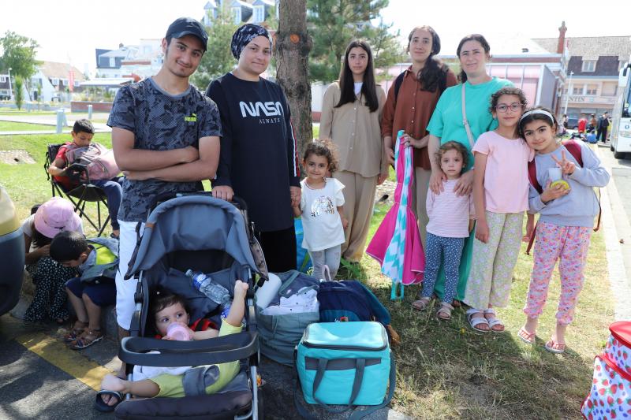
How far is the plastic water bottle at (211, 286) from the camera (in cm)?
273.8
